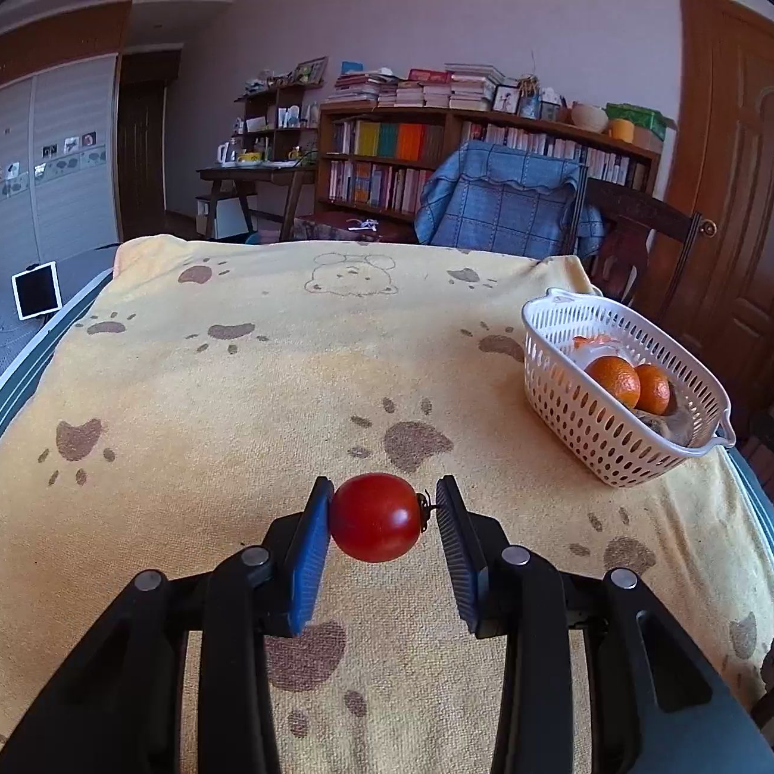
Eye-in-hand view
Could you tell me whether the tomato located at column 376, row 514 would fit into a gap 4.8 centimetres wide?
A) No B) Yes
B) Yes
Please determine how far apart the white basket located at column 601, row 431 and the brownish round fruit located at column 611, row 372 are.
A) 3.5 centimetres B) 2.2 centimetres
A) 3.5 centimetres
At what distance from the camera does the white basket located at column 601, row 431 appear?
A) 39.8 centimetres B) 18.9 centimetres
B) 18.9 centimetres
